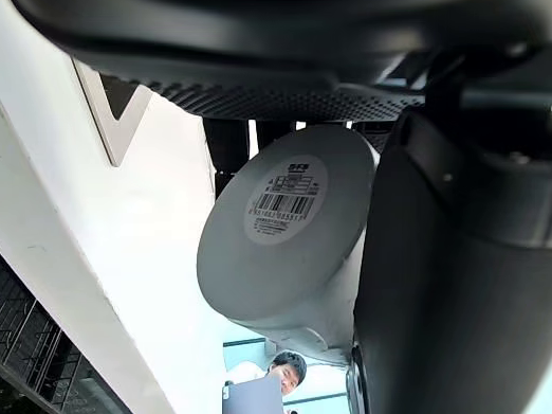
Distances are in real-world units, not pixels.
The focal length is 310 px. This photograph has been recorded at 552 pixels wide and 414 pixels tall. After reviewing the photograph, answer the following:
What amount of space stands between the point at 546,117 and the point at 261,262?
7.5cm

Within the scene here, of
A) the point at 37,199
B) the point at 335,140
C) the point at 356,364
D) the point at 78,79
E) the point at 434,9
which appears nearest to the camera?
the point at 434,9

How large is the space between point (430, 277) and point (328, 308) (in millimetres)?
39

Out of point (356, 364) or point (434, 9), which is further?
point (356, 364)

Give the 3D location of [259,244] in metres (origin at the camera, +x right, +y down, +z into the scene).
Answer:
(-0.005, 0.012, 0.101)

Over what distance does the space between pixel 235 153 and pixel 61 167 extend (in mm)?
96

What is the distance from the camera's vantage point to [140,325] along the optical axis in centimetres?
27.4

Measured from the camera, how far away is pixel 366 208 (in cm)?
8.1

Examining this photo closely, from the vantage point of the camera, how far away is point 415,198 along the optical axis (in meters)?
0.049

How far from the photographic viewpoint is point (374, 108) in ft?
0.292

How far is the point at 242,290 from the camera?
0.095 metres

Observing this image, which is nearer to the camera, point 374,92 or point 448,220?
point 448,220

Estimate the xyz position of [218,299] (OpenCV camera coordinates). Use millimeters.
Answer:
(-18, 29, 100)

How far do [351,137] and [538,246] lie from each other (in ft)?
0.218

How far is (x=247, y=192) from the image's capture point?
0.118m

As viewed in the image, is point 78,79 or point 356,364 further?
point 78,79

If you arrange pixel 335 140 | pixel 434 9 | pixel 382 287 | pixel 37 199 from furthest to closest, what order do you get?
pixel 37 199, pixel 335 140, pixel 382 287, pixel 434 9

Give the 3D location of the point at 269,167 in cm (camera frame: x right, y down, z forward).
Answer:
(-0.2, -1.4, 11.8)

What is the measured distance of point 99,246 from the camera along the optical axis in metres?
0.211

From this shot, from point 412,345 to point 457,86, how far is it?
4.3 cm

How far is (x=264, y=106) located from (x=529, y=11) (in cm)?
6.6

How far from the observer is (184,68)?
54mm

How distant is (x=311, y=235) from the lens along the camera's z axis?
8.9 centimetres
